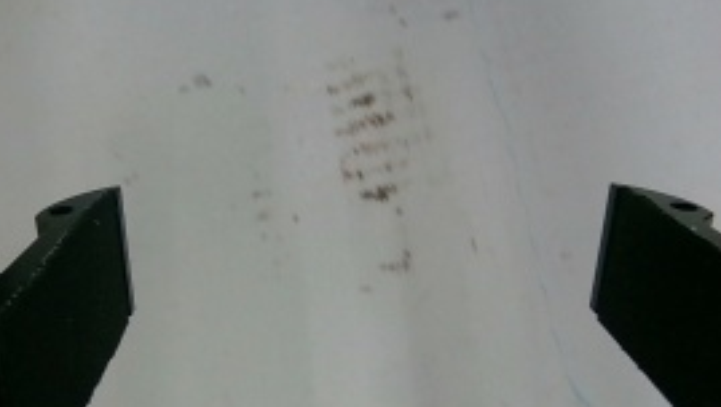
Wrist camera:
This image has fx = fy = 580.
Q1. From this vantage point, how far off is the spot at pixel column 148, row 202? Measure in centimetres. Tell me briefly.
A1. Around 26.9 cm.

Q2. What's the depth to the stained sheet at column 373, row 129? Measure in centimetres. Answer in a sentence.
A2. The stained sheet at column 373, row 129 sits about 27.6 cm away.

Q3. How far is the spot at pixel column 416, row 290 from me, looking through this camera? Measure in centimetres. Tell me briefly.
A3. Estimated at 26.2 cm.

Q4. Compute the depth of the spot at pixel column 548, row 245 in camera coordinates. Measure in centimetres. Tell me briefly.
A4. Close to 26.5 cm.

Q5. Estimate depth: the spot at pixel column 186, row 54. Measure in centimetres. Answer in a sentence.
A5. The depth is 28.3 cm.

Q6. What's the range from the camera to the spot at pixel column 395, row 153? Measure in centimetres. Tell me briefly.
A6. Roughly 27.3 cm from the viewpoint.

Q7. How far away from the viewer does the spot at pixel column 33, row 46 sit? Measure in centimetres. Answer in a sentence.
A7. That's 28.5 cm.

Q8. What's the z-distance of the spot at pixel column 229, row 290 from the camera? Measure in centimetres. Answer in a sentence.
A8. I'd say 26.1 cm.

